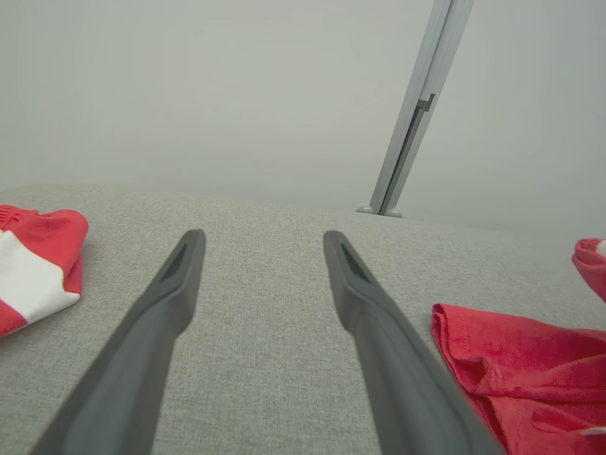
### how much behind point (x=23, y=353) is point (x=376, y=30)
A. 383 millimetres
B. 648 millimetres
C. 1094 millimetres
A.

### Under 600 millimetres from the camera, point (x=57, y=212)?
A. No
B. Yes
B.

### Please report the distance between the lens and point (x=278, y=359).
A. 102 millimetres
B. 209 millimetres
B.

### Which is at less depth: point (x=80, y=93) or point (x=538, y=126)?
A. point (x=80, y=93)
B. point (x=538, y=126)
A.

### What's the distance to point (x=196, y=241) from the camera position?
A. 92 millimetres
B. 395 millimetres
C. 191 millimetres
A.

